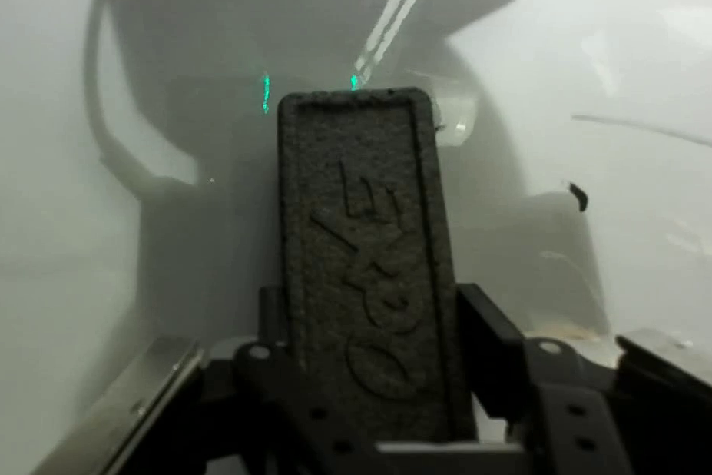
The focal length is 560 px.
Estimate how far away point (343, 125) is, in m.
0.179
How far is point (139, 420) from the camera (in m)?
0.098
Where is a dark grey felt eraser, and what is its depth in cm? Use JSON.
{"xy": [366, 233], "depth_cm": 16.5}
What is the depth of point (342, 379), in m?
0.148
